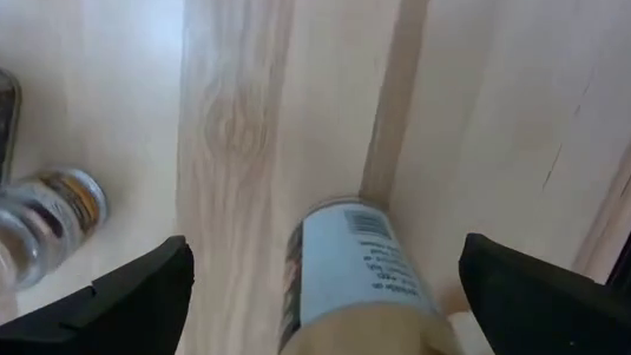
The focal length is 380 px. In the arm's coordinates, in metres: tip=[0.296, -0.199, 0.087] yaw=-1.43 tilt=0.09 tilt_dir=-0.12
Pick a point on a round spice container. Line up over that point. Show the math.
Round spice container: at (13, 232)
Where the gripper would land: (306, 177)
Error right in the image ≈ -0.122 m
Error up in the image ≈ -0.010 m
Image right, in the arm's axes = (cos(yaw), sin(yaw)) = (cos(-1.43), sin(-1.43)) = (0.140, -0.990)
Image up, in the arm's axes = (-sin(yaw), cos(yaw)) = (0.990, 0.140)
Move = error right * image right + error up * image up = -0.122 * (0.140, -0.990) + (-0.010) * (0.990, 0.140) = (-0.027, 0.119) m
Target = tip + move = (0.296, -0.199) + (-0.027, 0.119) = (0.269, -0.080) m
Length of the move = sqrt((-0.027)^2 + 0.119^2) = 0.122 m
Lined up already (within 0.02 m)? 0.122 >= 0.02, so no
